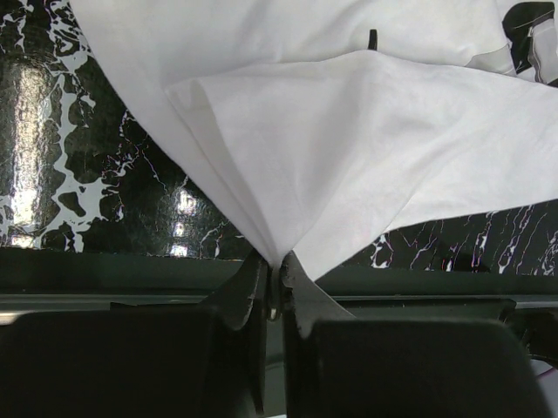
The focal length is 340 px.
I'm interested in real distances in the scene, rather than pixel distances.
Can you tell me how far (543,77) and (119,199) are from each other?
418mm

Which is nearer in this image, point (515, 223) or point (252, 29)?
point (252, 29)

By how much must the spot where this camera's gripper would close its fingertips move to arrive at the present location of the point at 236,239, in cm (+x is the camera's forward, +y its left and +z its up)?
(11.2, 3.2, -0.1)

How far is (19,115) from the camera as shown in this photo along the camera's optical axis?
0.599ft

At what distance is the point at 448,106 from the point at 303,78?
139 millimetres

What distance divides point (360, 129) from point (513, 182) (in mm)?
231

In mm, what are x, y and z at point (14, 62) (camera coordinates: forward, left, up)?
(175, 138, 78)

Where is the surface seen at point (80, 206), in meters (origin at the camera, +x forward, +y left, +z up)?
(0.208, 0.123, 0.003)

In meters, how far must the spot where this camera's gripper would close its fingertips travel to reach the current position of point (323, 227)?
0.13

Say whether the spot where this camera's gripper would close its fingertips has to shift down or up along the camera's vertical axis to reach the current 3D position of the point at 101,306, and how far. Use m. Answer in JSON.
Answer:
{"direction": "down", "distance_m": 0.046}

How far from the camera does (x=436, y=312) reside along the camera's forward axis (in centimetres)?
39.6

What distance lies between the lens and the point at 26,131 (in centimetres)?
18.6

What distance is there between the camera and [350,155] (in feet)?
0.85

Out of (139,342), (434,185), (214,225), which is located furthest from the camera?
(434,185)

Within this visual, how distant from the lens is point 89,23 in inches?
7.11

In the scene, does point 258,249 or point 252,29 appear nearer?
point 258,249

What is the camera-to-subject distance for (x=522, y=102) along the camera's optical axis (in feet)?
1.08

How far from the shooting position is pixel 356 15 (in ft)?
0.78

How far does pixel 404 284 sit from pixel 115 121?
0.31 m

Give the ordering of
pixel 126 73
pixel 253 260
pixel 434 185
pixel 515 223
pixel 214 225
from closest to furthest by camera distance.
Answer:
1. pixel 253 260
2. pixel 126 73
3. pixel 214 225
4. pixel 434 185
5. pixel 515 223

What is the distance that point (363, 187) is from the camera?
0.915 ft

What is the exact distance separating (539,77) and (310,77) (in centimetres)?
26.9

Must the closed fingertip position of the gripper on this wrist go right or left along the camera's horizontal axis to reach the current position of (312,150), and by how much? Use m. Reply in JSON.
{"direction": "right", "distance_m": 0.026}

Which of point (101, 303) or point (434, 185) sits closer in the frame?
point (101, 303)

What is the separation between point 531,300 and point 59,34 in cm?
62.3

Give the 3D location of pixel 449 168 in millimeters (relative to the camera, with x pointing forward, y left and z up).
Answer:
(324, -162, 42)

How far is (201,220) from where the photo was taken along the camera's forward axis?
0.24 metres
